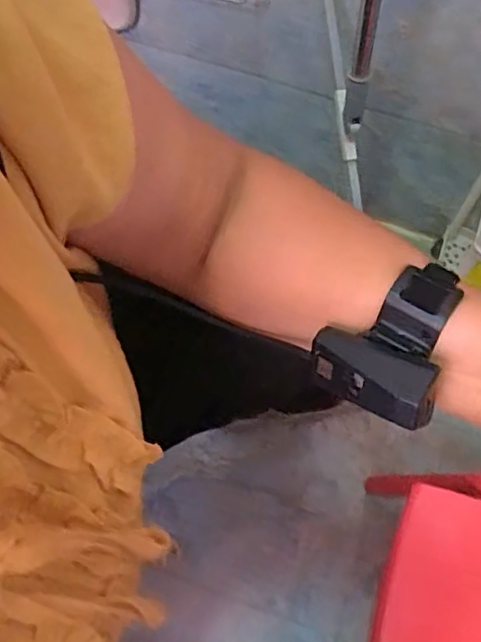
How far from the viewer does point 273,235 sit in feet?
1.147

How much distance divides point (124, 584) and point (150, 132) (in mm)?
231

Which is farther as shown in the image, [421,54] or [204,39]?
[204,39]

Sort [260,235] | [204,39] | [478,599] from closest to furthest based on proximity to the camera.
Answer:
1. [260,235]
2. [478,599]
3. [204,39]

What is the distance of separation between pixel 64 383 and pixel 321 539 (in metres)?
0.631

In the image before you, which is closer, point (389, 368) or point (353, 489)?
point (389, 368)

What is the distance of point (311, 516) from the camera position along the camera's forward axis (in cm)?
83.2

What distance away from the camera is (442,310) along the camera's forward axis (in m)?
0.322

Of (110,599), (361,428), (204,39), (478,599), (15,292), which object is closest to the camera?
(15,292)

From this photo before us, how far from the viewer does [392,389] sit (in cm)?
30.1

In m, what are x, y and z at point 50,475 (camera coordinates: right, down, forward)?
(-0.084, 0.067, 0.285)

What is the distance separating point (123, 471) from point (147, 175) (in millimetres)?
157

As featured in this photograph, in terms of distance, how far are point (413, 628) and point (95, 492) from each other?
413 millimetres

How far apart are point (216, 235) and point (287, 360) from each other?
14.5 cm

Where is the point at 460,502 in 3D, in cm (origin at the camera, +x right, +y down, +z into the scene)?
(21.4, 17.2, 59.0)

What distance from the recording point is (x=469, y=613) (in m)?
0.574

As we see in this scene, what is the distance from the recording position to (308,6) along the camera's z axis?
0.686 metres

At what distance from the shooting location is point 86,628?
0.982 feet

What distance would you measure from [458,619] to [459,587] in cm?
2.5

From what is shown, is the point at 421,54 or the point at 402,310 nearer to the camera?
the point at 402,310

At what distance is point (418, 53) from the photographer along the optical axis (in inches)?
26.46

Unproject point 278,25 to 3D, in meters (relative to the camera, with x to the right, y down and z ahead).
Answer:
(0.049, -0.384, 0.729)

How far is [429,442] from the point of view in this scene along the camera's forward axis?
860 mm
